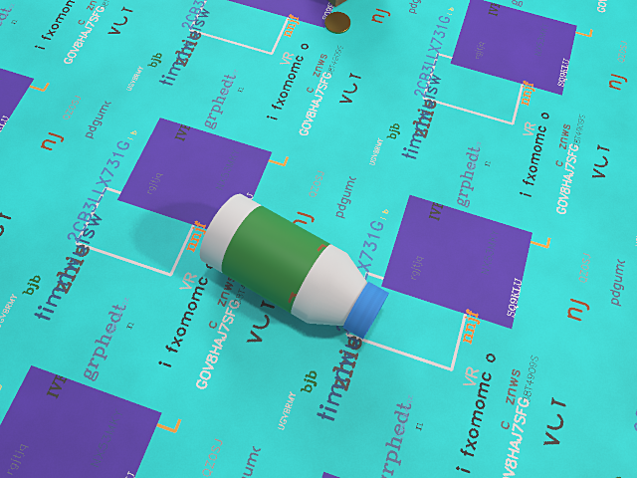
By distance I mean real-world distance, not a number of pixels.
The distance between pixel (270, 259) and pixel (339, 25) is 20.8 cm.
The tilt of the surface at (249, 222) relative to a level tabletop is 11 degrees.
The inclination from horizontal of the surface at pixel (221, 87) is 0 degrees.
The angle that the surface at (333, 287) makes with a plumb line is 62 degrees.
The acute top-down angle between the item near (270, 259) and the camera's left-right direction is 31 degrees.
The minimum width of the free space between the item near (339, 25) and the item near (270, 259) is 15.9 cm.
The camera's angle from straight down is 22 degrees.
